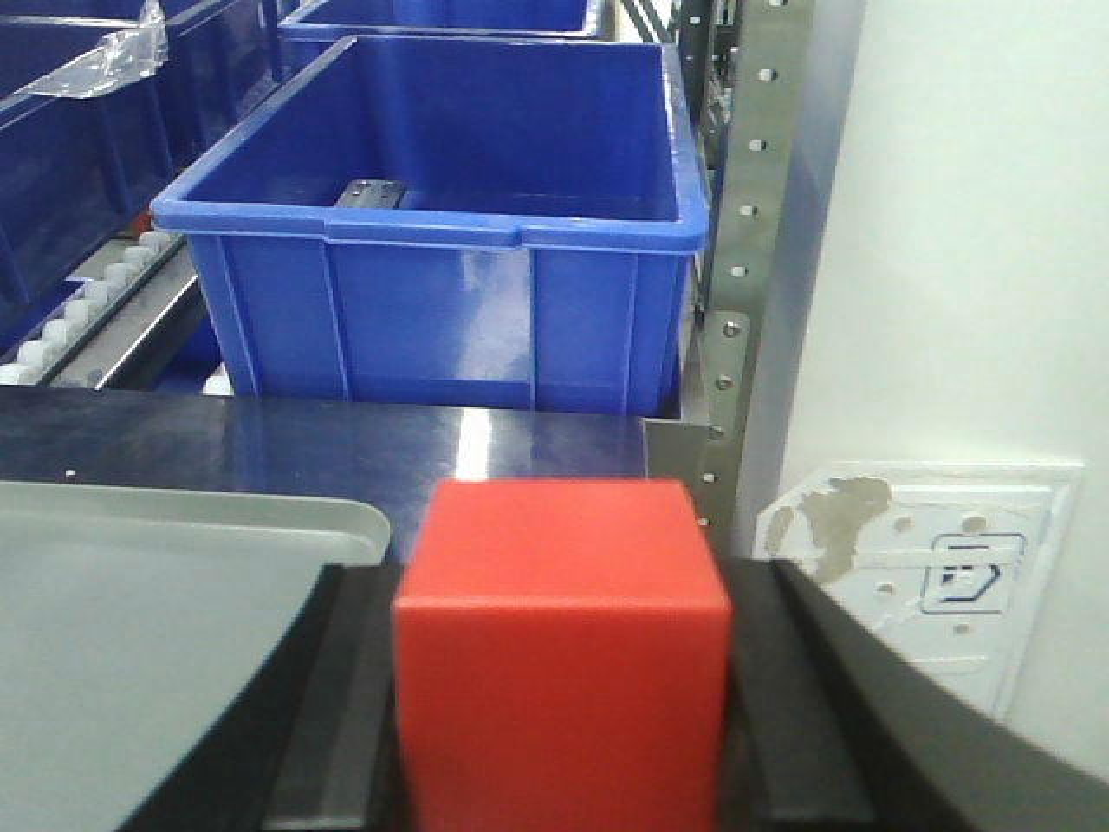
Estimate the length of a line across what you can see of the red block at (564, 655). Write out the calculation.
Real size ≈ 3.2 cm
Endpoints: (394, 655), (728, 655)
Apparent size = 728 - 394 = 334 px
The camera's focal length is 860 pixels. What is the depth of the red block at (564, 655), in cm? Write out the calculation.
Depth = focal length * real size / apparent size = 860 * 3.2 / 334 = 8.2 cm
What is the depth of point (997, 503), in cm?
85.6
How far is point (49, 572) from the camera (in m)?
0.425
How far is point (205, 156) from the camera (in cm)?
60.7
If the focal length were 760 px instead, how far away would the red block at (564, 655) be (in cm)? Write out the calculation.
Depth = focal length * real size / apparent size = 760 * 3.2 / 334 = 7.3 cm
